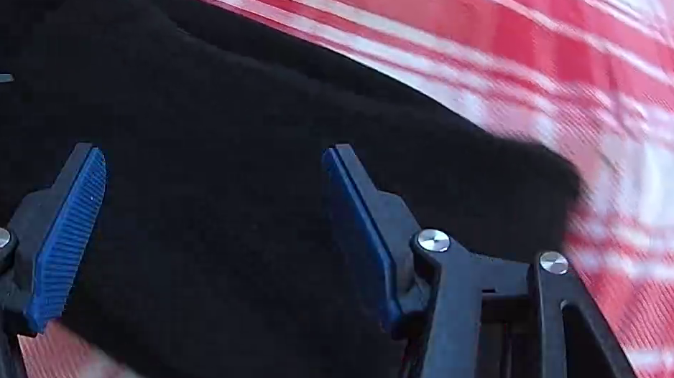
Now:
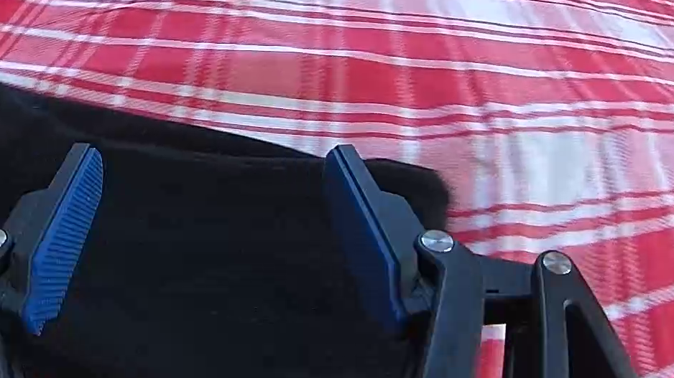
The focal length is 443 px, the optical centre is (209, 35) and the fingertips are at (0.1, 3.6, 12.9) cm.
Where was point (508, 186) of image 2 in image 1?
[625, 196]
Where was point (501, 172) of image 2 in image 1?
[621, 178]
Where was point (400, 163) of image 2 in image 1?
[537, 145]
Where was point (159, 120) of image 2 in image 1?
[279, 32]
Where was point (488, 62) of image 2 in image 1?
[619, 46]
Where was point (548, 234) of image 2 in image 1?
[645, 258]
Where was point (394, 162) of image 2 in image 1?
[532, 142]
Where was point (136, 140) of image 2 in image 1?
[249, 55]
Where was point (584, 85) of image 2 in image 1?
out of view
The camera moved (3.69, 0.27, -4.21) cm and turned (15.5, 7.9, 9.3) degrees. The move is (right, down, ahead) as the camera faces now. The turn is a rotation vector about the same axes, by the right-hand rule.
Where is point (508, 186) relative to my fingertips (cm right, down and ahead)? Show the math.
Match in image 1: (625, 196)
Lens distortion: too large to triangulate
Estimated depth ≈ 16.7 cm
Right of the camera ≈ 14.3 cm
Down from the camera ≈ 7.3 cm
Offset = (right, down, depth) − fingertips = (14.3, 7.3, 16.7) − (0.1, 3.6, 12.9) = (14.2, 3.7, 3.8) cm
Is that point where the fingertips would close? no
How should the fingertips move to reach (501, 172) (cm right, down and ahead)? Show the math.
Match in image 1: (621, 178)
Lens distortion: too large to triangulate
Estimated depth ≈ 17.4 cm
Right of the camera ≈ 14.2 cm
Down from the camera ≈ 6.7 cm
Offset = (right, down, depth) − fingertips = (14.2, 6.7, 17.4) − (0.1, 3.6, 12.9) = (14.1, 3.1, 4.5) cm
Is that point where the fingertips would close? no
